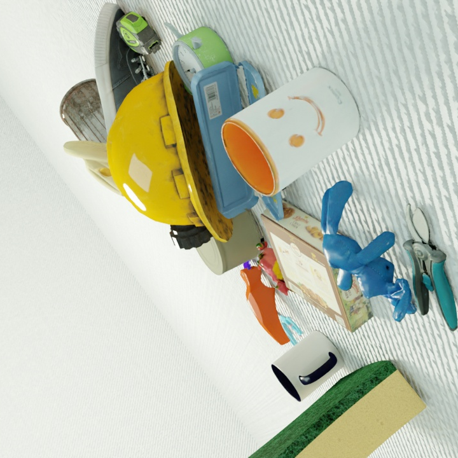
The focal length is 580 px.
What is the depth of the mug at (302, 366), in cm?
97.9
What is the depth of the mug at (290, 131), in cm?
55.4
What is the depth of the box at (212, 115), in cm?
70.1
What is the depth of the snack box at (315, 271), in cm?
78.1
